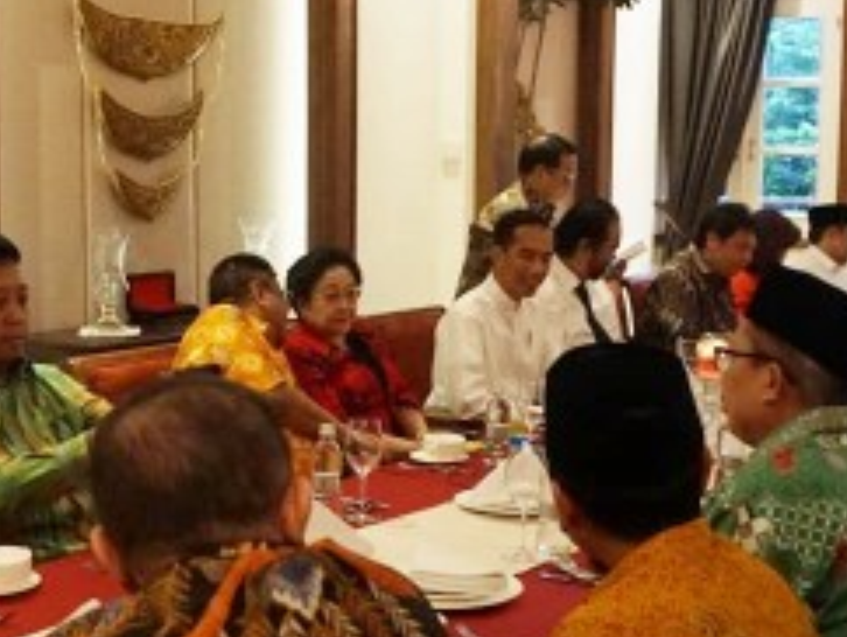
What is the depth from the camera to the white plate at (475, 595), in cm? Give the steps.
Edges: (419, 587), (524, 589)
Real size across the view ≈ 15.1 cm
Apparent size = √((524 - 419)² + (589 - 587)²) = 105 px
Focal length ≈ 1490 px
Depth = focal length × real size / apparent size = 1490 × 15.1 / 105 = 214.3 cm
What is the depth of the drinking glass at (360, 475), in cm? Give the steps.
Edges: (362, 425), (365, 519)
Real size across the view ≈ 17.8 cm
Apparent size = √((365 - 362)² + (519 - 425)²) = 94 px
Depth = focal length × real size / apparent size = 1490 × 17.8 / 94 = 282.1 cm
